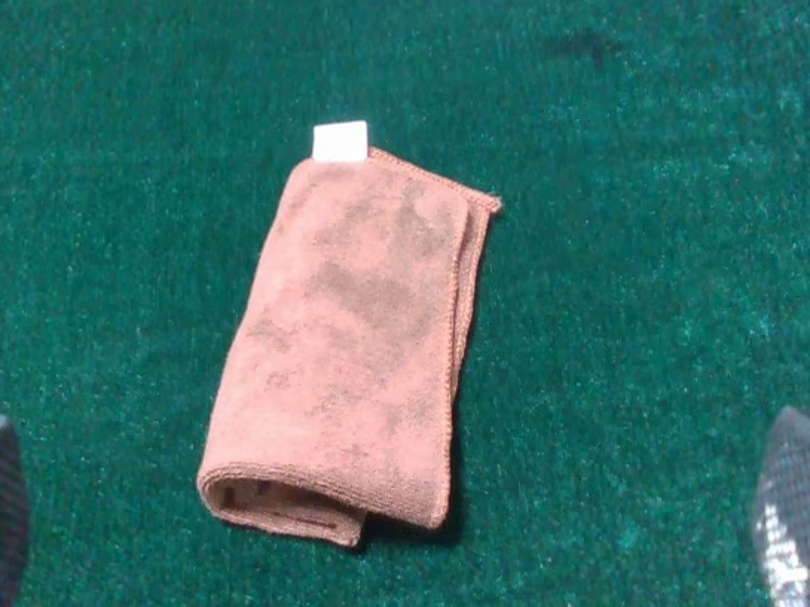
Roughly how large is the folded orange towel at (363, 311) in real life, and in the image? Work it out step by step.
Real span ≈ 17.5 cm
Edge pixels: (313, 537), (398, 159)
Span in the image = sqrt((398 - 313)^2 + (537 - 159)^2) = 387 px
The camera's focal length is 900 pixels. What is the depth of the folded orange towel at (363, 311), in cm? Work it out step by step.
Depth = focal length * real span / span in the image = 900 * 17.5 / 387 = 40.7 cm
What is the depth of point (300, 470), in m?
0.33
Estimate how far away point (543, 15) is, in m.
0.51
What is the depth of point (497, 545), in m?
0.36
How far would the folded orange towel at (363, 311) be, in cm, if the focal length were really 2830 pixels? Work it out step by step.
Depth = focal length * real span / span in the image = 2830 * 17.5 / 387 = 128.0 cm
